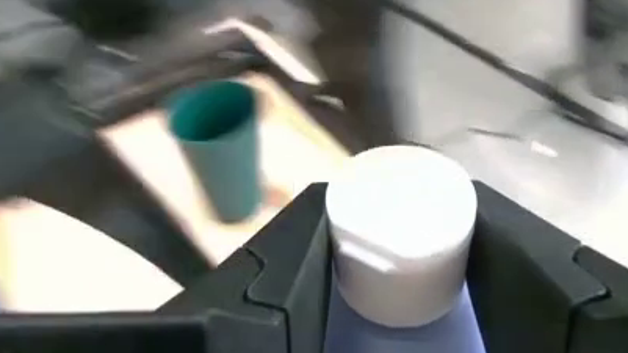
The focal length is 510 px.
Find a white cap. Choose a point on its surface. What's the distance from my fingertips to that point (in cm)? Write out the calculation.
Where the fingertips would meet: at (402, 199), depth ≈ 10.9 cm
White cap: at (400, 193), depth ≈ 9.5 cm
Ahead = object depth - fingertip depth = 9.5 - 10.9 = -1.4 cm
Right of the fingertips ≈ -0.2 cm
Down from the fingertips ≈ -0.3 cm
Total distance = √(ahead² + right² + down²) = √((-1.4)² + (-0.2)² + (-0.3)²) = 1.4 cm
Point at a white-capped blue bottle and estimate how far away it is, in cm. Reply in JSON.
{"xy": [403, 339], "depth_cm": 9.7}
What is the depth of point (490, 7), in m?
2.585
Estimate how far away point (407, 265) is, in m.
0.085
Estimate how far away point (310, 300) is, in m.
0.078
